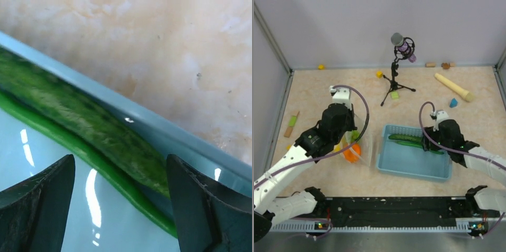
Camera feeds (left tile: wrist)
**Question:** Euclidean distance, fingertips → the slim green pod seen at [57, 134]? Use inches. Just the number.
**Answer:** 2.3

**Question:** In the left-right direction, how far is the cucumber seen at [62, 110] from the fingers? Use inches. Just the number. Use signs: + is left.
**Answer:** +1.6

